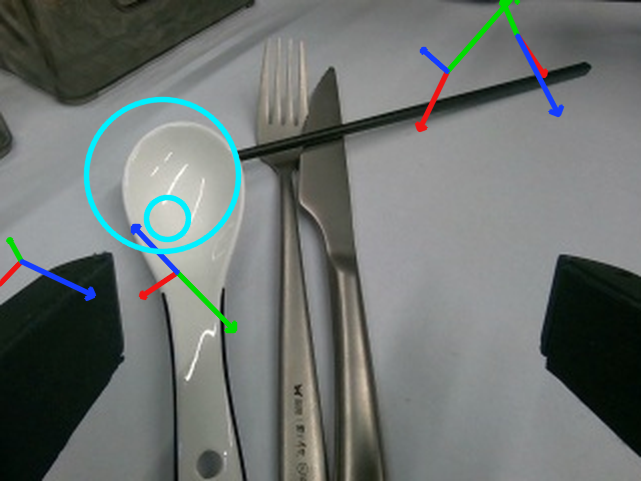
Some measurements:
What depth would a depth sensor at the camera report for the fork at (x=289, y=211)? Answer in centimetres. Roughly 16.4 cm
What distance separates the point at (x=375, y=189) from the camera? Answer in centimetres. Roughly 18.5 cm
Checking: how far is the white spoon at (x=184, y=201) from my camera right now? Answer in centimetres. Roughly 14.8 cm
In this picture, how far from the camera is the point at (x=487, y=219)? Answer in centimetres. Roughly 18.4 cm
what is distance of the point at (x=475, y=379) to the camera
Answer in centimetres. Roughly 13.9 cm
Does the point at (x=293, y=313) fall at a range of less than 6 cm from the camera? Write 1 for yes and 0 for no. 0
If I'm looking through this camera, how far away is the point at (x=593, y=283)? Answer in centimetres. Roughly 7.5 cm
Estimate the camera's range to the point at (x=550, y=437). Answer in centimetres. Roughly 13.1 cm
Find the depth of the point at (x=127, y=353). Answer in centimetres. Roughly 12.7 cm
